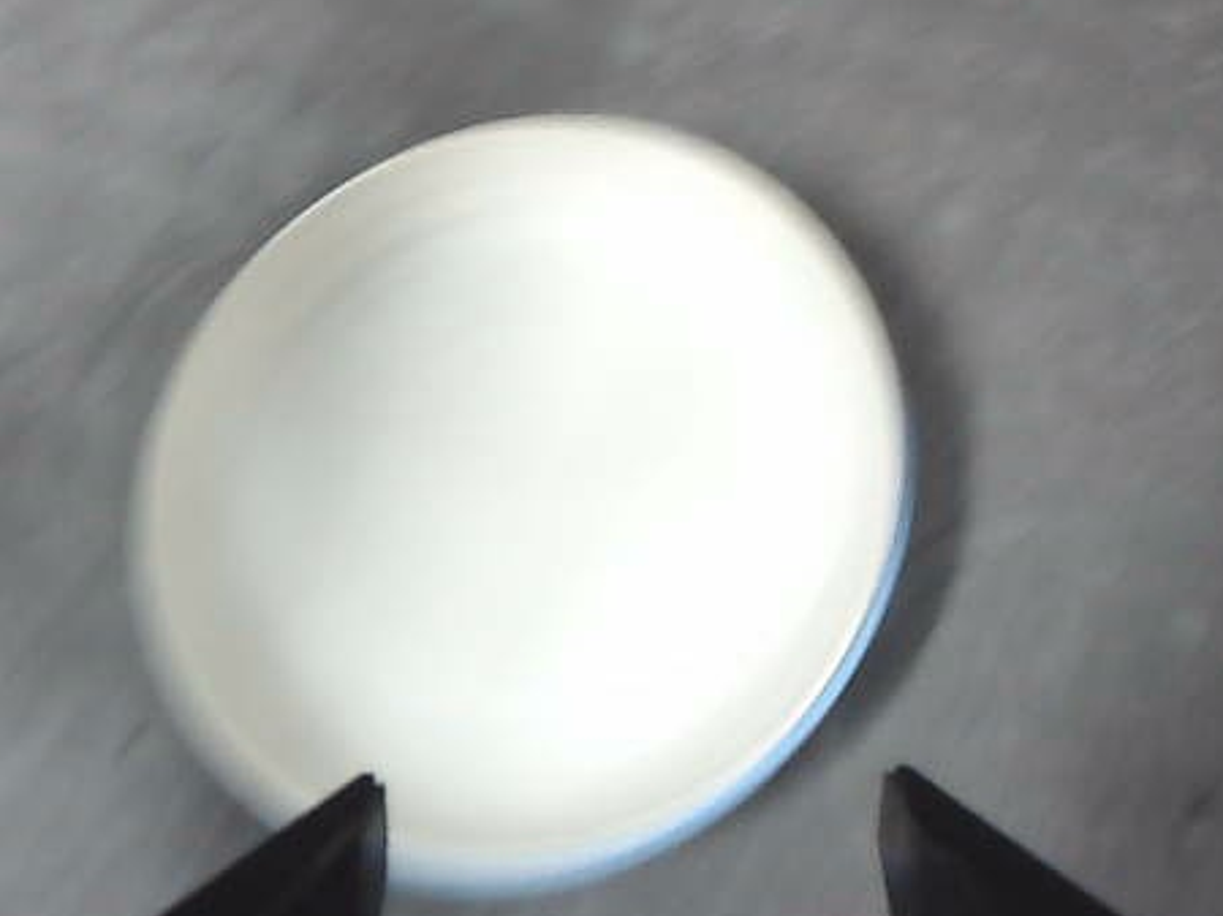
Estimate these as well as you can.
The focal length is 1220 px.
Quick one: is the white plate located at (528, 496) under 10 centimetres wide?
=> No
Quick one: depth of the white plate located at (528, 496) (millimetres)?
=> 335 millimetres
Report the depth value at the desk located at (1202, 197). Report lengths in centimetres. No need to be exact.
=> 32 centimetres
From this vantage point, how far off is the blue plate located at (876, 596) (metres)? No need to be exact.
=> 0.28 metres
